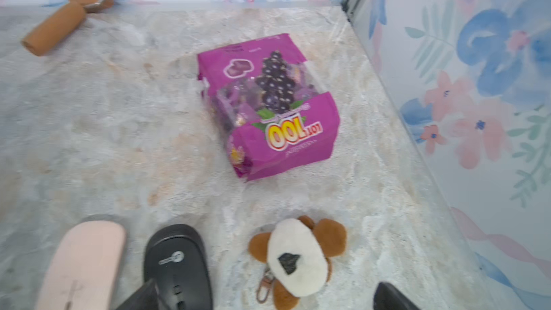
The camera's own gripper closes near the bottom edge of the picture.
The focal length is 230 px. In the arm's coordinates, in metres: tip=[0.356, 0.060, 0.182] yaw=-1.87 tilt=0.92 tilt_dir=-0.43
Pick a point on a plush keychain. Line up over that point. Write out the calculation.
Plush keychain: at (296, 261)
Where the gripper would land: (246, 287)
Gap right in the image ≈ 0.048 m
Gap up in the image ≈ 0.023 m
Image right, in the arm's axes = (cos(yaw), sin(yaw)) = (cos(-1.87), sin(-1.87)) = (-0.295, -0.956)
Image up, in the arm's axes = (-sin(yaw), cos(yaw)) = (0.956, -0.295)
Move = gap right × image right + gap up × image up = 0.048 × (-0.295, -0.956) + 0.023 × (0.956, -0.295) = (0.008, -0.053) m
New position = tip + move = (0.356, 0.060) + (0.008, -0.053) = (0.364, 0.007) m
Distance to move = √(0.008² + (-0.053)²) = 0.054 m
Lined up to begin with (within 0.02 m)? 0.054 ≥ 0.02, so no
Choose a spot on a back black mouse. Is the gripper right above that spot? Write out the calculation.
Back black mouse: at (179, 273)
Where the gripper would land: (246, 287)
Gap right in the image ≈ -0.065 m
Gap up in the image ≈ 0.011 m
Image right, in the arm's axes = (cos(yaw), sin(yaw)) = (cos(-1.87), sin(-1.87)) = (-0.295, -0.956)
Image up, in the arm's axes = (-sin(yaw), cos(yaw)) = (0.956, -0.295)
Move = gap right × image right + gap up × image up = -0.065 × (-0.295, -0.956) + 0.011 × (0.956, -0.295) = (0.030, 0.059) m
New position = tip + move = (0.356, 0.060) + (0.030, 0.059) = (0.386, 0.119) m
Distance to move = √(0.030² + 0.059²) = 0.066 m
Lined up (within 0.02 m)? 0.066 ≥ 0.02, so no
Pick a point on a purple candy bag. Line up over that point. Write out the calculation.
Purple candy bag: at (270, 111)
Where the gripper would land: (246, 287)
Gap right in the image ≈ 0.014 m
Gap up in the image ≈ 0.172 m
Image right, in the arm's axes = (cos(yaw), sin(yaw)) = (cos(-1.87), sin(-1.87)) = (-0.295, -0.956)
Image up, in the arm's axes = (-sin(yaw), cos(yaw)) = (0.956, -0.295)
Move = gap right × image right + gap up × image up = 0.014 × (-0.295, -0.956) + 0.172 × (0.956, -0.295) = (0.160, -0.064) m
New position = tip + move = (0.356, 0.060) + (0.160, -0.064) = (0.516, -0.004) m
Distance to move = √(0.160² + (-0.064)²) = 0.172 m
Lined up to begin with (within 0.02 m)? 0.172 ≥ 0.02, so no
